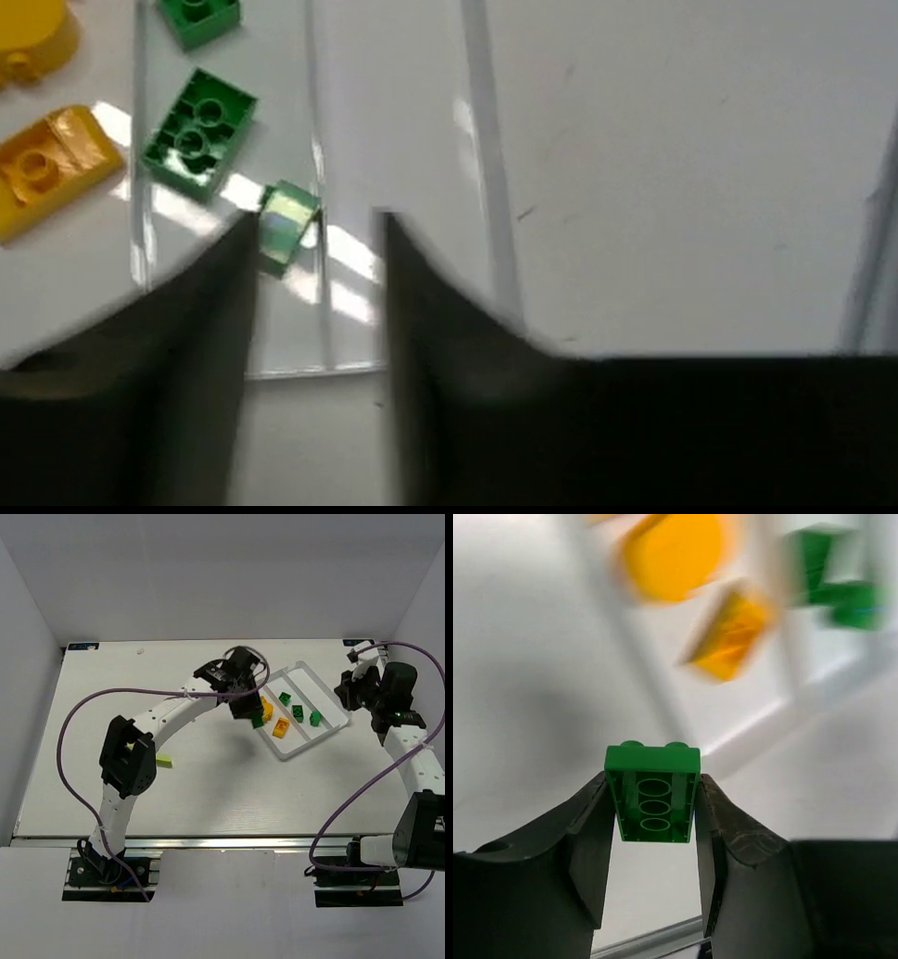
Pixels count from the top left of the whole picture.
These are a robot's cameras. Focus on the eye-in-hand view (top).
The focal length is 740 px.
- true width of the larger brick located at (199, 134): 36mm
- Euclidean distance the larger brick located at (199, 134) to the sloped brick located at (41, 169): 70mm
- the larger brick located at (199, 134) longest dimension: 53mm
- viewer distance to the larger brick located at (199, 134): 321mm
